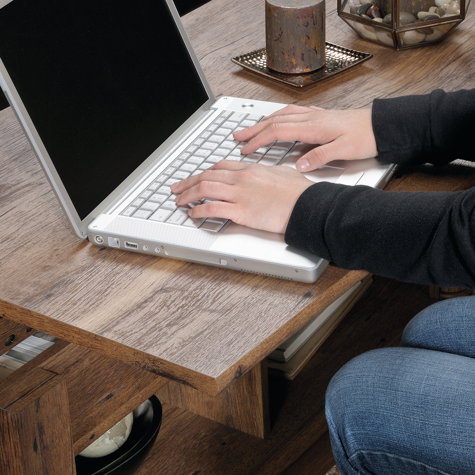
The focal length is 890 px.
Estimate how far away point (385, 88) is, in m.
1.101
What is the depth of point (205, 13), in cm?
135.8
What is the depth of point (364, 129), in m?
0.952
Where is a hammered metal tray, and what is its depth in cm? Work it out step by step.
Pixel: (307, 78)
Edges: (232, 62), (372, 56)
Size in pixels = sqrt((372 - 232)^2 + (62 - 56)^2) = 140 px
Actual size: about 18.4 cm
Distance from the camera = focal length * actual size / size in pixels = 890 * 18.4 / 140 = 117.0 cm
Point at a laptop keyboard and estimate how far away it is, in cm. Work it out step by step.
Pixel: (195, 165)
Edges: (141, 219), (262, 116)
Size in pixels = sqrt((262 - 141)^2 + (219 - 116)^2) = 159 px
Actual size: about 17.1 cm
Distance from the camera = focal length * actual size / size in pixels = 890 * 17.1 / 159 = 95.7 cm
